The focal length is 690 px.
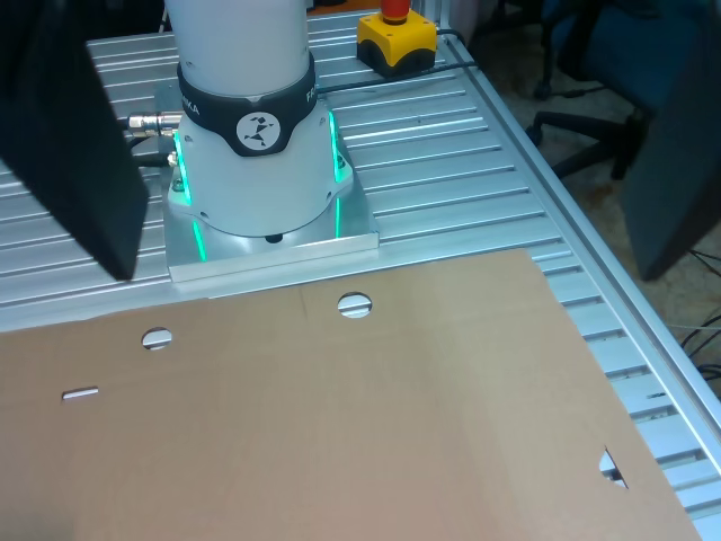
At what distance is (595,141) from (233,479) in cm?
201.3

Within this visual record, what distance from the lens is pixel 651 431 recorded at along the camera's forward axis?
0.538 m

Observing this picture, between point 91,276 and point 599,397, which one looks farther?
point 91,276

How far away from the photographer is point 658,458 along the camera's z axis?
52.2 cm

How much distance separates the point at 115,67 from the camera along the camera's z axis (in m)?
0.930

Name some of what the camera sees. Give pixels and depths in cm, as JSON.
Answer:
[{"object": "yellow button box", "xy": [397, 40], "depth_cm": 87.4}]

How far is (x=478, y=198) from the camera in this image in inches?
29.14

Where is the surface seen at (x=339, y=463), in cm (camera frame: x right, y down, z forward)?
(-1.8, 14.4, 51.4)

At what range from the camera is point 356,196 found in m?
0.706

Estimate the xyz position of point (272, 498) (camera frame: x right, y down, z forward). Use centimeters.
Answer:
(-6.5, 16.2, 49.4)

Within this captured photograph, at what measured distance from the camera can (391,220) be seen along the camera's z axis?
71.5 centimetres

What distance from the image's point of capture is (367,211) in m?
0.690

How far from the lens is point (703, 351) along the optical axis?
1.608 metres

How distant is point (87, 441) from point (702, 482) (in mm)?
452

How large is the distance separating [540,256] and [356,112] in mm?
315

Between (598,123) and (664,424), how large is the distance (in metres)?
1.681

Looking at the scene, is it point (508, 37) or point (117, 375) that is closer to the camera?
point (117, 375)
